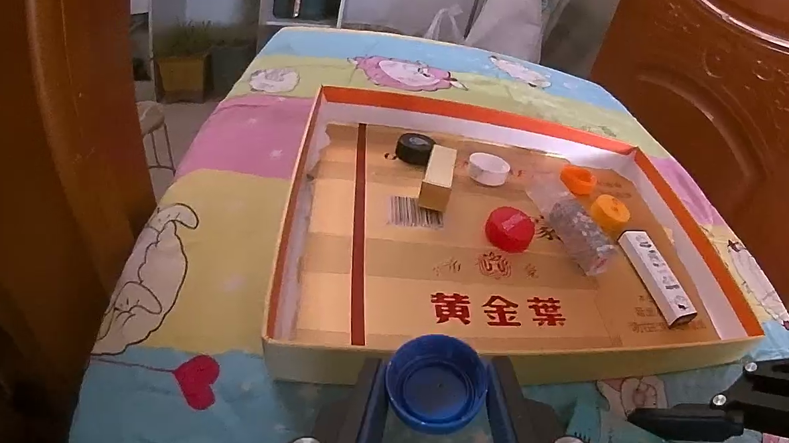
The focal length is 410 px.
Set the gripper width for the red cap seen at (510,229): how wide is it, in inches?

Roughly 1.2 inches.

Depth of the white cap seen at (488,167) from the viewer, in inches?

Roughly 11.3 inches.

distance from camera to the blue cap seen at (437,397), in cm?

Roughly 12.4 centimetres.

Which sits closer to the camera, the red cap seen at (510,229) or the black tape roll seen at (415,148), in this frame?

The red cap.

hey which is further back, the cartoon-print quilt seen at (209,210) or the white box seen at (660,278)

The white box.

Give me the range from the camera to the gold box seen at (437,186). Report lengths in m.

Roughly 0.238 metres.

